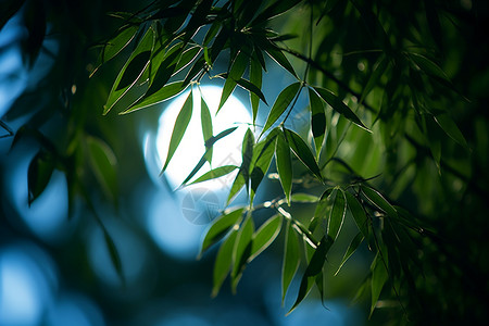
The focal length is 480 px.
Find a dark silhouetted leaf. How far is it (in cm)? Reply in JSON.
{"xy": [289, 259], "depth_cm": 53.2}
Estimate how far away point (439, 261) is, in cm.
66.9
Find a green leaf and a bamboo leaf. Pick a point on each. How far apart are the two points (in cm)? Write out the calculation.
Green leaf: at (132, 70), depth ≈ 40.8 cm
Bamboo leaf: at (179, 127), depth ≈ 44.5 cm
Difference across the image ≈ 5.8 cm
Depth difference = 44.5 − 40.8 = 3.7 cm
Distance = √(difference across the image² + depth difference²) = √(5.8² + 3.7²) = 6.9 cm
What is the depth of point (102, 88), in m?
0.619
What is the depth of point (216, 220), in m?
0.565
